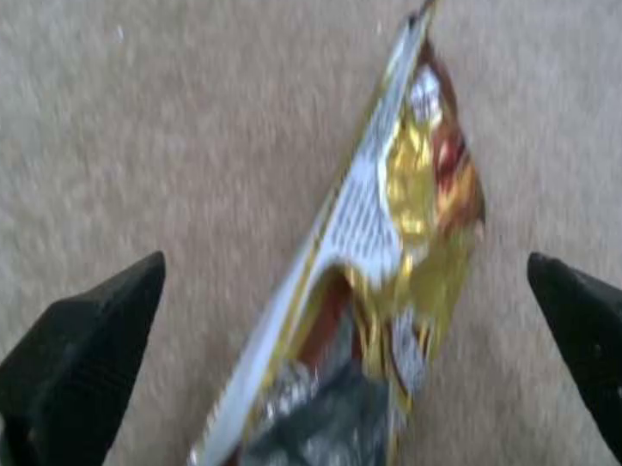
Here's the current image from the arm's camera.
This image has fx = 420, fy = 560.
The distance from the camera to the spot at pixel <11, 391> is 7 cm.
Measured from the camera, the spot at pixel <602, 360> is 9 cm away.
Looking through the camera, the spot at pixel <584, 358> is about 10 cm away.
The range from the camera to the spot at pixel <616, 405> is 9 cm.
Between the spot at pixel <545, 288> and the spot at pixel <616, 414>, the one that comes first in depth is the spot at pixel <616, 414>.
The spot at pixel <46, 431> is at a depth of 7 cm.
